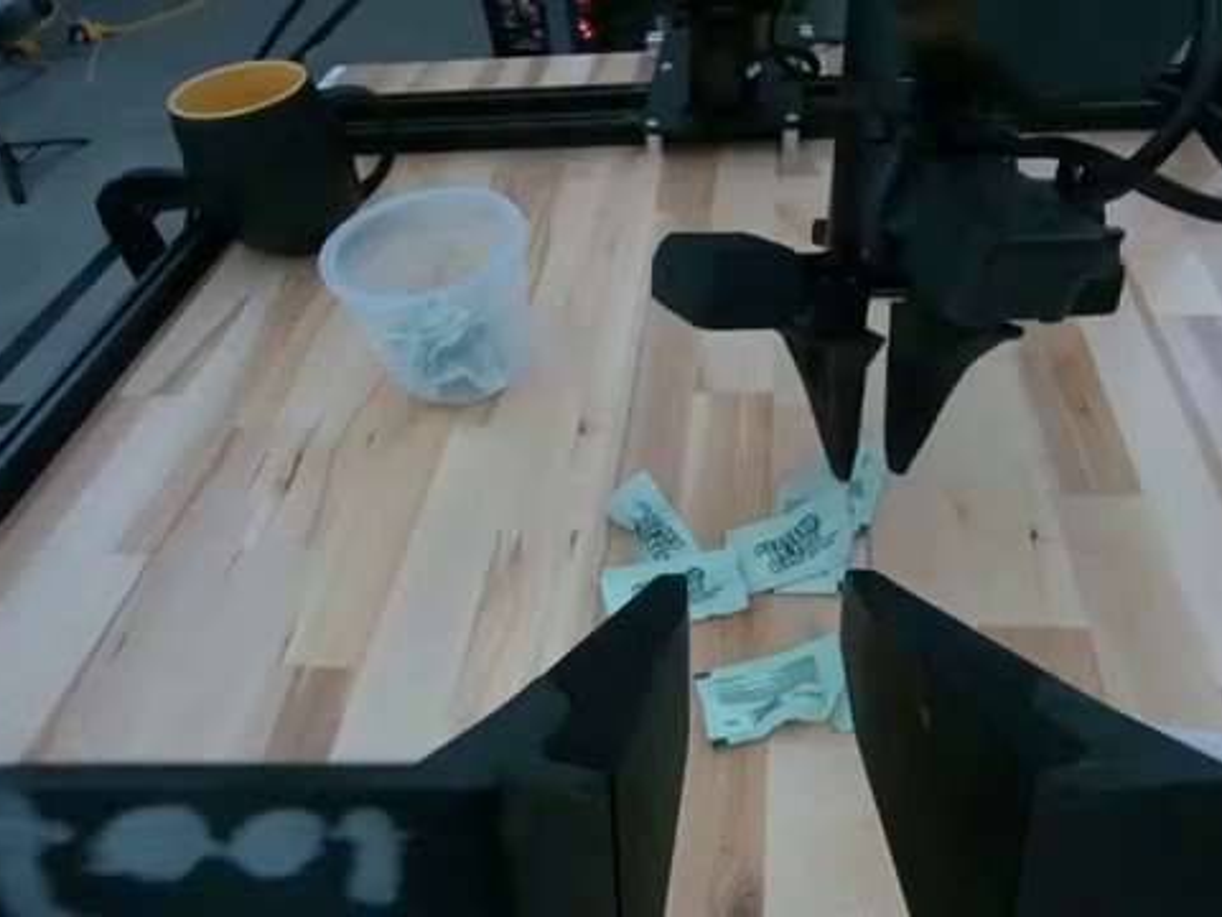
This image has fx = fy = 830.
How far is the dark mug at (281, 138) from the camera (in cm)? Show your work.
Actual size ≈ 12.3 cm
Edges: (281, 62), (281, 253)
Apparent size = 253 - 62 = 191 px
Depth = focal length * actual size / apparent size = 830 * 12.3 / 191 = 53.5 cm
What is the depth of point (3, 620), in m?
0.382
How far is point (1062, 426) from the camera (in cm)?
42.7
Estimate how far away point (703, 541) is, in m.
0.390
